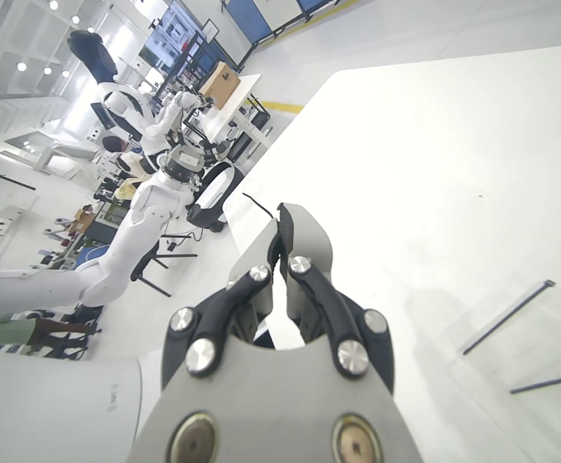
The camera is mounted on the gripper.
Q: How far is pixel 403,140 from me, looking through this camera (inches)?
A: 13.8 in.
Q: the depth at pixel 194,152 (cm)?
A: 45.8 cm.
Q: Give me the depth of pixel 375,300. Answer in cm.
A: 27.0 cm.
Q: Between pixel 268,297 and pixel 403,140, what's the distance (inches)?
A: 15.0 in.
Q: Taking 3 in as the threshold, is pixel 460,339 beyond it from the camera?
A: Yes.
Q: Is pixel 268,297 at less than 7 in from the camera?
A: Yes.
